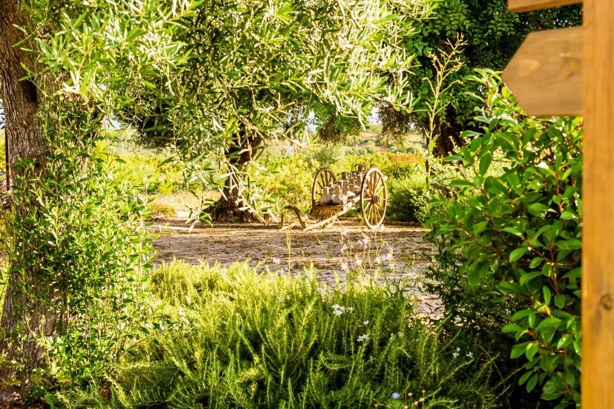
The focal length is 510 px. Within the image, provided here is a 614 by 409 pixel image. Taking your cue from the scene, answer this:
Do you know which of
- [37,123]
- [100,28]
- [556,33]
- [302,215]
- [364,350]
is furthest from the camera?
[302,215]

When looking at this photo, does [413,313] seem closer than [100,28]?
No

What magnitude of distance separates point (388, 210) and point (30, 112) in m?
11.2

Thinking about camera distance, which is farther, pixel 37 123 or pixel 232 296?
pixel 232 296

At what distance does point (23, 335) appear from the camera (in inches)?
124

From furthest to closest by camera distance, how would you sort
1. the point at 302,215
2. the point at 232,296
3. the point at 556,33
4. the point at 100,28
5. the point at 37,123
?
the point at 302,215, the point at 232,296, the point at 37,123, the point at 100,28, the point at 556,33

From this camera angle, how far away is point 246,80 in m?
2.27

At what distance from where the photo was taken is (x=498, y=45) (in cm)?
873

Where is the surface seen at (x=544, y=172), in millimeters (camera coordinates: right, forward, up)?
(865, 1850, 118)

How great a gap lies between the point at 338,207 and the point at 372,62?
887cm

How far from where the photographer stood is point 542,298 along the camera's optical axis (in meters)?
2.12

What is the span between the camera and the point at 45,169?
3.12 meters

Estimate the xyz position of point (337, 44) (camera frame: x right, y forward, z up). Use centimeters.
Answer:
(13, 219, 69)

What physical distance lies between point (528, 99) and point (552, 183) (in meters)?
0.79

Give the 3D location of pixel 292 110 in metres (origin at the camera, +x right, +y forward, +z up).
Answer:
(-0.37, 12.97, 2.39)

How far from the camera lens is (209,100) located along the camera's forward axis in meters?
2.21

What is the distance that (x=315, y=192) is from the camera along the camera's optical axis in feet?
41.0

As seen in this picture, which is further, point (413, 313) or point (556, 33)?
point (413, 313)

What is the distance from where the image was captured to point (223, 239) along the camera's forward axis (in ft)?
34.7

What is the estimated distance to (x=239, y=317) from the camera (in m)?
3.03

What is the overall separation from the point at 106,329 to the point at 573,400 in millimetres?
2624

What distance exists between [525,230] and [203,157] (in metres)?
1.29

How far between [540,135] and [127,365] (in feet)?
8.42
